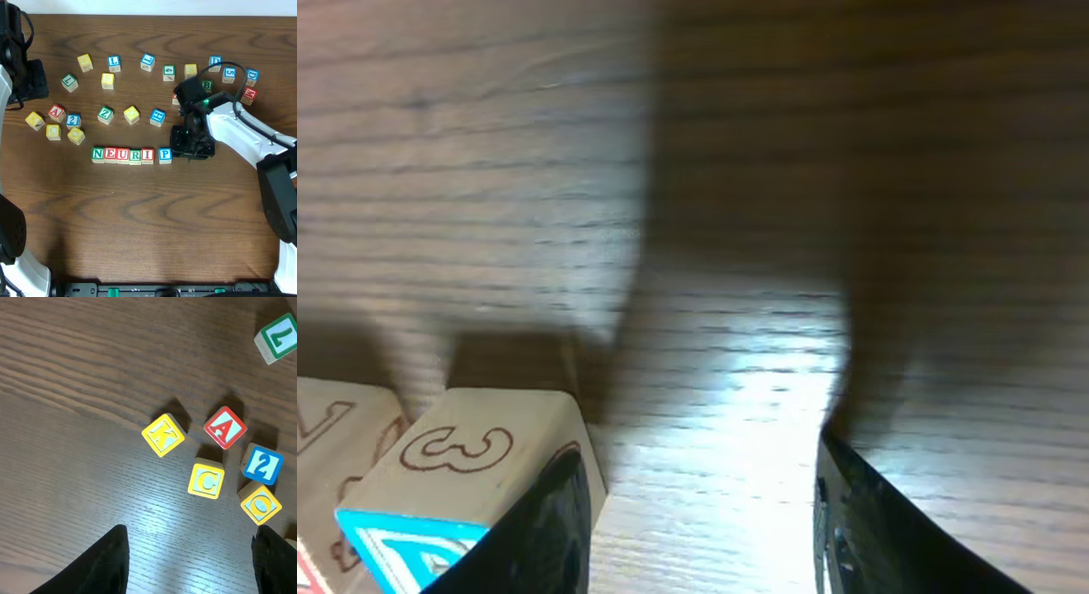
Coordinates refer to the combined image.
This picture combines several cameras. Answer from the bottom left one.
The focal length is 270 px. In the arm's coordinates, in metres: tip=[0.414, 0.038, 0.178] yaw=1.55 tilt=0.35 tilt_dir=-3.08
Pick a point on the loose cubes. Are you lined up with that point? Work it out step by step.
Loose cubes: pixel (244, 462)
Going straight down, the gripper lands at: (192, 460)
Offset right in the picture ≈ 0.051 m
Offset up in the picture ≈ 0.000 m
Picture right, in the arm's axes = (cos(yaw), sin(yaw)) = (cos(1.55), sin(1.55)) = (0.021, 1.000)
Picture up, in the arm's axes = (-sin(yaw), cos(yaw)) = (-1.000, 0.021)
Move = offset right · picture right + offset up · picture up = 0.051 · (0.021, 1.000) + 0.000 · (-1.000, 0.021) = (0.001, 0.051) m
Target = tip + move = (0.414, 0.038) + (0.001, 0.051) = (0.415, 0.089) m
Distance to move = √(0.001² + 0.051²) = 0.051 m
Lined up (within 0.02 m)? 0.051 ≥ 0.02, so no
